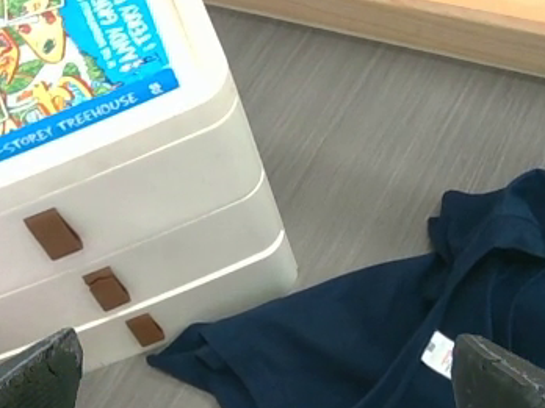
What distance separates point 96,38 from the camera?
0.37 metres

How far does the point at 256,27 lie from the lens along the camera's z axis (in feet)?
2.44

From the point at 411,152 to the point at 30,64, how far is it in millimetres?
366

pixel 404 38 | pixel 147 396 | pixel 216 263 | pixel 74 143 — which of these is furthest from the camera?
pixel 404 38

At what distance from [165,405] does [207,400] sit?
37 mm

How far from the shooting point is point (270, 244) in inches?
19.12

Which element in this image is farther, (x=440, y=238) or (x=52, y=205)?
(x=440, y=238)

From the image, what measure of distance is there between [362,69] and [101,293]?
1.269 ft

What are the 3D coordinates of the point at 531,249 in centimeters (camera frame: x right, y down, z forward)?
(17.6, 3.1, 41.2)

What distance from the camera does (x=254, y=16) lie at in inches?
29.83

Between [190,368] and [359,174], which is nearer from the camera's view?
[190,368]

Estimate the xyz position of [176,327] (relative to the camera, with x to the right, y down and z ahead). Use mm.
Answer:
(-83, 107, 523)

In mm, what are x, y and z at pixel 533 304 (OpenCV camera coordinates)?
(175, 67, 404)

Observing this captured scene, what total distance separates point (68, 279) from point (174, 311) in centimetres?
10.6

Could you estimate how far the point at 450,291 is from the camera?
416 mm

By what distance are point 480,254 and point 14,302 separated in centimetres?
32.3

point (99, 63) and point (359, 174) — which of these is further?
point (359, 174)

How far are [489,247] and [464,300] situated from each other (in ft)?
0.14

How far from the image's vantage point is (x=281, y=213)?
59.5 cm

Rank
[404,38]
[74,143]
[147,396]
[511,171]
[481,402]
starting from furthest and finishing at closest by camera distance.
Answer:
[404,38], [511,171], [147,396], [74,143], [481,402]

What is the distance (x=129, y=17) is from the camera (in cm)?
37.1

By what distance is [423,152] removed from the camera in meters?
0.60

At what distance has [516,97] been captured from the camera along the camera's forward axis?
620 millimetres
